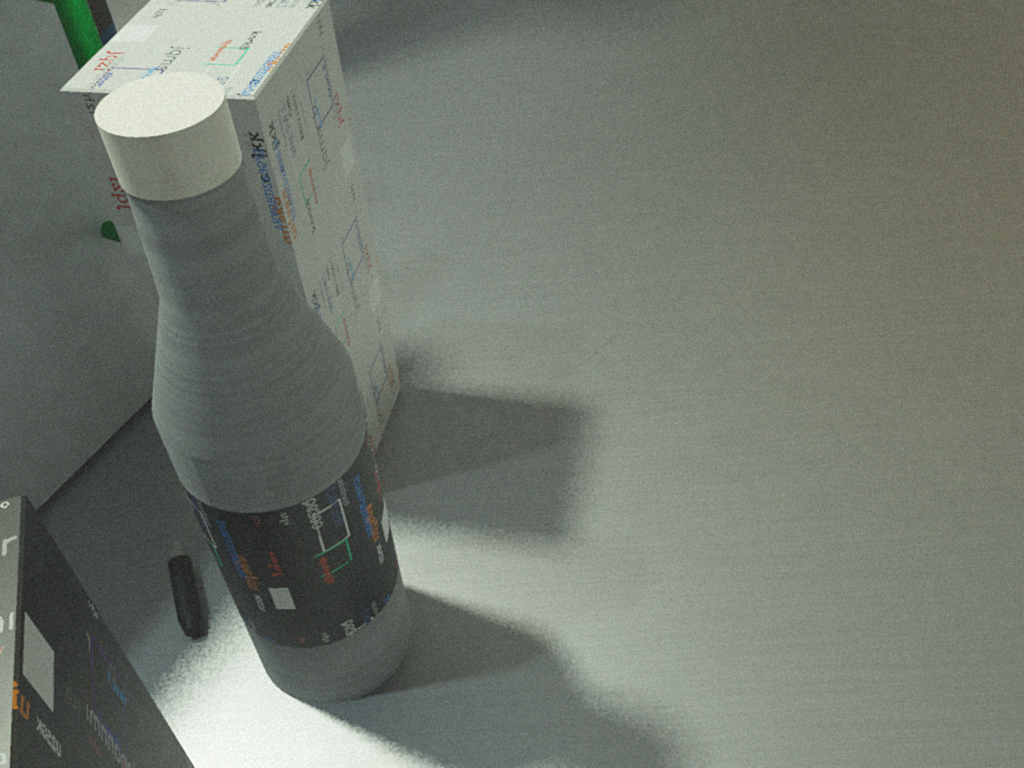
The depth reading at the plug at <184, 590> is 404 millimeters.
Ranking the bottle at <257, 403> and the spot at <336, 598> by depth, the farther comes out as the spot at <336, 598>.
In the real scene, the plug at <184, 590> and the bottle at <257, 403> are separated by 165 millimeters, point to point.
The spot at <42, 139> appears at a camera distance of 396 millimeters.
